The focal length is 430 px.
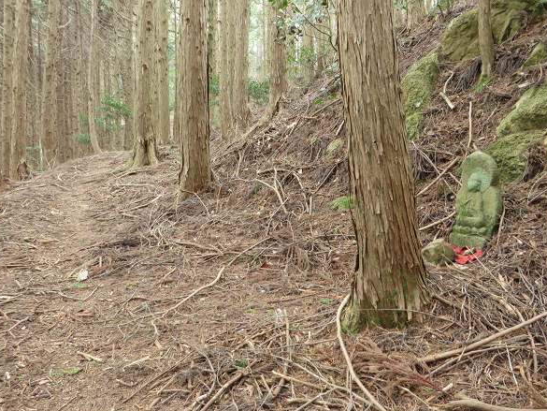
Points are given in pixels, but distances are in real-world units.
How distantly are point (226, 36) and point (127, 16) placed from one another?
7.20 metres

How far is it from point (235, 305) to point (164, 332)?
66 cm

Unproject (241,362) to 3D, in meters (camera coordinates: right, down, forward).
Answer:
(-0.21, 1.06, 2.85)

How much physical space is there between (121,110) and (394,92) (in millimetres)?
18221

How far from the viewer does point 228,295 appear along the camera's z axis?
13.0ft

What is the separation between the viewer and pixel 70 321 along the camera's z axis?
3.65 meters

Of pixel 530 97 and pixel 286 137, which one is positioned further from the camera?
pixel 286 137

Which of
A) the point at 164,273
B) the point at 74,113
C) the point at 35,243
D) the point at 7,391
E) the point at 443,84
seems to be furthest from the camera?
the point at 74,113

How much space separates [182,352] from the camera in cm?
310

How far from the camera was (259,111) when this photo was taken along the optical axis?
1614cm

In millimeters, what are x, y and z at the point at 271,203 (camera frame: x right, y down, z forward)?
(-29, -23, 5904)

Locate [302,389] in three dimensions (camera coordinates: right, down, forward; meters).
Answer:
(0.17, 1.12, 2.58)

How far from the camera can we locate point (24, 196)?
7429 mm

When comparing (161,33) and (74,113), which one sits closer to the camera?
(161,33)

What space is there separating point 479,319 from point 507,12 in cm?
509

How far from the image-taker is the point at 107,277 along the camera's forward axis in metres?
4.50

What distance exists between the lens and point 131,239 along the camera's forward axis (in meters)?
5.29

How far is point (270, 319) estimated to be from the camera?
336 cm

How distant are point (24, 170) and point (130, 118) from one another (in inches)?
374

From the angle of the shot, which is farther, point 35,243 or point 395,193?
point 35,243

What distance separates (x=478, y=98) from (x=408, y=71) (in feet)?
5.50

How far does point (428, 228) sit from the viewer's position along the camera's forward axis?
4.56 meters

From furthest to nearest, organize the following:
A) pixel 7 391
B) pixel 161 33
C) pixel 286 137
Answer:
pixel 161 33 > pixel 286 137 > pixel 7 391
